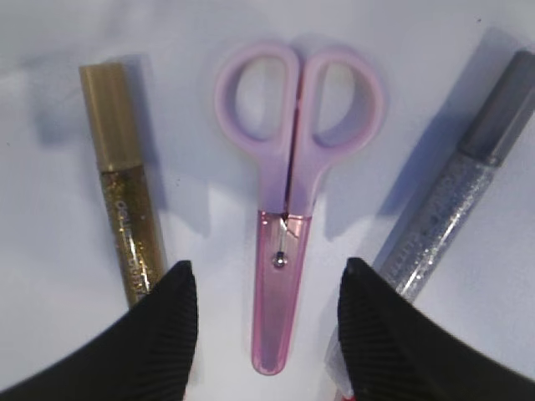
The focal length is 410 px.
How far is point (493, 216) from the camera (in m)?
0.142
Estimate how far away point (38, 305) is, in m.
0.165
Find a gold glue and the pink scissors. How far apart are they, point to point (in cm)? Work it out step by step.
Gold glue: at (126, 210), depth: about 13.6 cm
Pink scissors: at (288, 192), depth: about 14.1 cm
Gap in the image plane: about 5.4 cm
Depth gap = 14.1 - 13.6 = 0.5 cm
Distance = sqrt(gap in the image plane^2 + depth gap^2) = sqrt(5.4^2 + 0.5^2) = 5.4 cm
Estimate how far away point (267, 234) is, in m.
0.144
